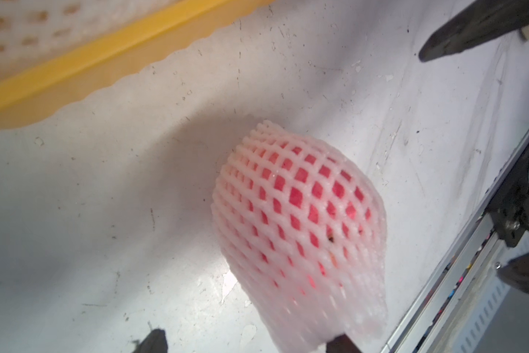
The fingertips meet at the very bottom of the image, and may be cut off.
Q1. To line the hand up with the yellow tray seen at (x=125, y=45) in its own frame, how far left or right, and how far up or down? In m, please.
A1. It's 0.042 m left and 0.095 m up.

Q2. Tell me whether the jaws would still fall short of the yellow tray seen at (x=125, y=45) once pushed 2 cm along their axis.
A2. Yes.

